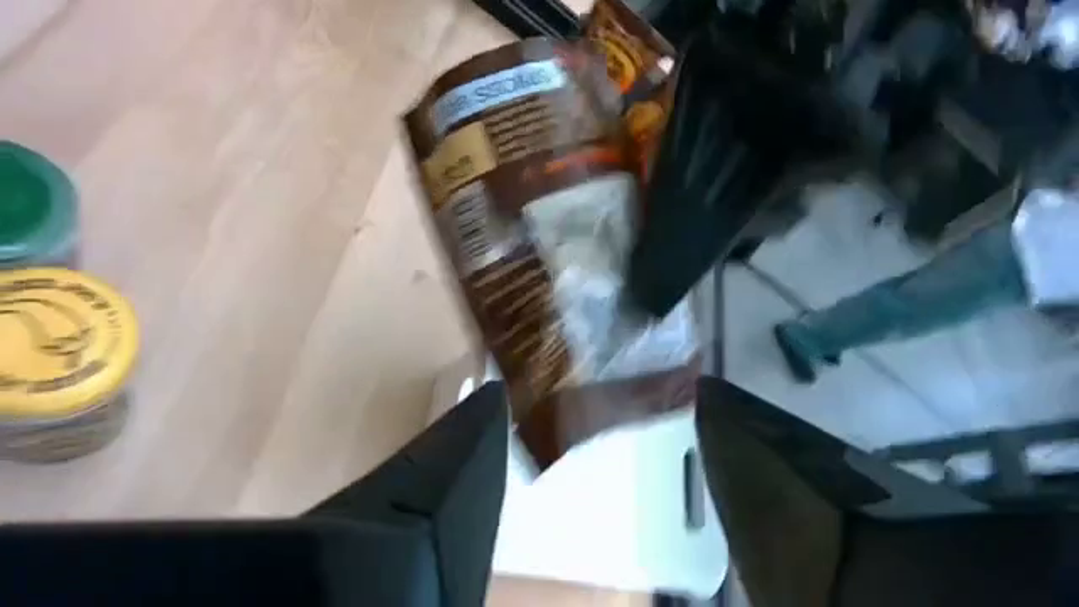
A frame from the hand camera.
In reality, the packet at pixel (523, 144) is 5.5 centimetres wide.
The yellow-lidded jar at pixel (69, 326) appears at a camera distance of 17.3 centimetres.
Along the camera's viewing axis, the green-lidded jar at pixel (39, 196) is 18.2 centimetres out.
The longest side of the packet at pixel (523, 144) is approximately 11.3 centimetres.
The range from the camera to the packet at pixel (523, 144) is 15.2 centimetres.
